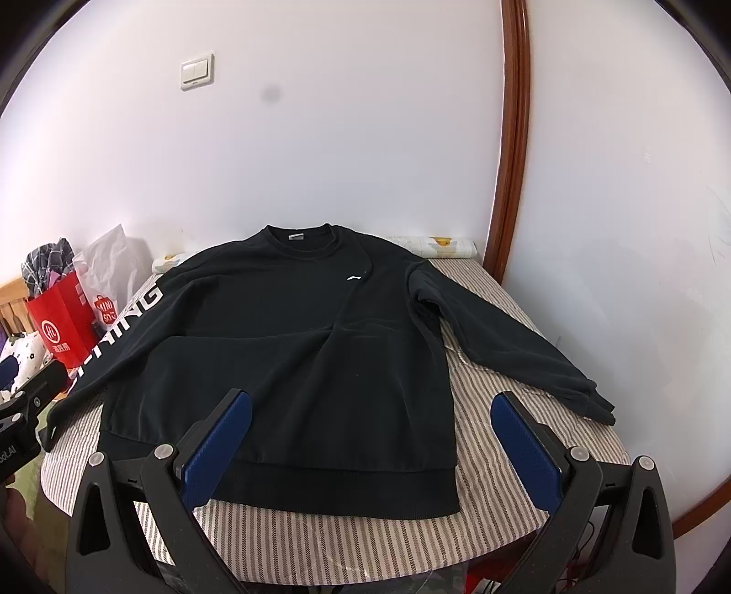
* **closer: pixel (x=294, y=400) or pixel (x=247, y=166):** Pixel (x=294, y=400)
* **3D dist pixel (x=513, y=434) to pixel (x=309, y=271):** 0.567 metres
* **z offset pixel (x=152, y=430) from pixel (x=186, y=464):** 0.202 metres
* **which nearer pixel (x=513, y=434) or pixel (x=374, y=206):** Pixel (x=513, y=434)
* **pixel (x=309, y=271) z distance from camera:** 0.608 metres
